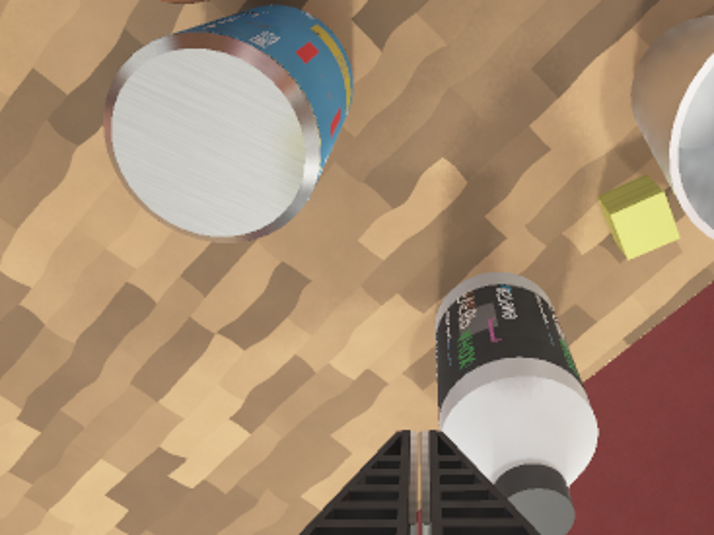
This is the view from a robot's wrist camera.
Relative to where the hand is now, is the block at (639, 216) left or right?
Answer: Right.
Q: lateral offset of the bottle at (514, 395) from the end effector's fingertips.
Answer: Best guess: 0.038m to the right.
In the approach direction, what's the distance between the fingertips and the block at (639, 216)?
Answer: About 0.171m.
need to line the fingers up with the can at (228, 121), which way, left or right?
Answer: My answer: left.
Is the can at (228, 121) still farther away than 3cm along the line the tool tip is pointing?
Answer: Yes
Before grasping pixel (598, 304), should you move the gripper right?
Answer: Yes
